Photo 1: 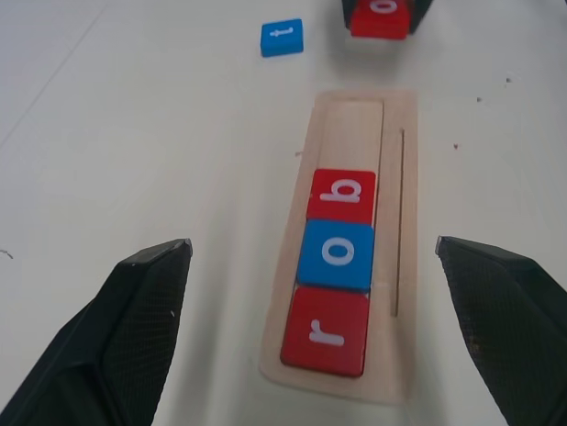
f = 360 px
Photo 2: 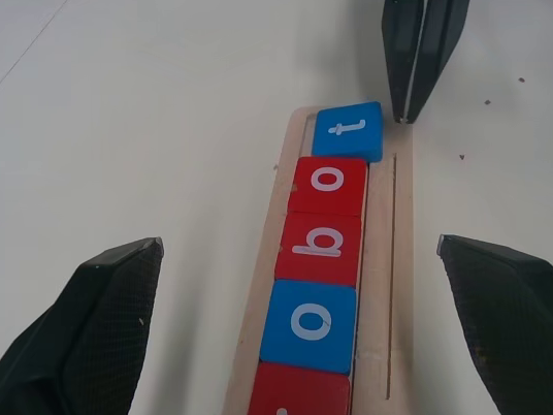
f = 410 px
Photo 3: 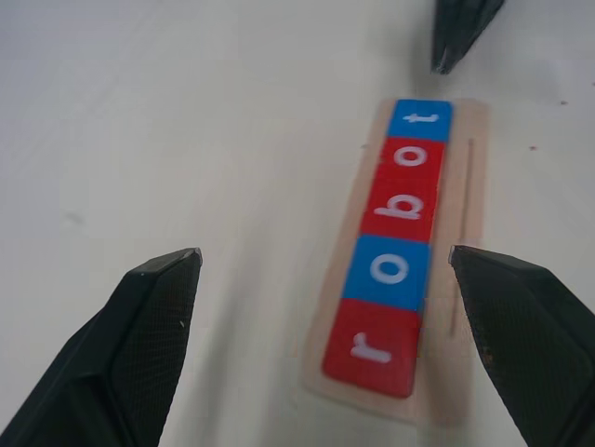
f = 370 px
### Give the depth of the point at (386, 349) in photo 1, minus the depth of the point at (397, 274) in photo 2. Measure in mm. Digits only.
-20

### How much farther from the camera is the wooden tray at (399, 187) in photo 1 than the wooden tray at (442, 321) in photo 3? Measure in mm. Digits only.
35

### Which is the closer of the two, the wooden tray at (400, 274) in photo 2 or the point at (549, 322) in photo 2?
point at (549, 322) in photo 2

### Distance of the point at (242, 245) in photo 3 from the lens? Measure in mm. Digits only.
163

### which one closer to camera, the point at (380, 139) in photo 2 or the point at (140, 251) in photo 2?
point at (140, 251) in photo 2

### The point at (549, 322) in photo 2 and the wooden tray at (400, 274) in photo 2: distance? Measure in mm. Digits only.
75

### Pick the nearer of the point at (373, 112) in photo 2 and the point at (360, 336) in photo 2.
point at (360, 336) in photo 2

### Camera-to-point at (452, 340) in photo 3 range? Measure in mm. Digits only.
117

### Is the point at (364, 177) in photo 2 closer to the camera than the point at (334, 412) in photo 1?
no

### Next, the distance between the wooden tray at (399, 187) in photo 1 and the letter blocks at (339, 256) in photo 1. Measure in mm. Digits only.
46

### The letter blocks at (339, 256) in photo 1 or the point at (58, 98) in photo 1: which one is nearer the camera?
letter blocks at (339, 256) in photo 1

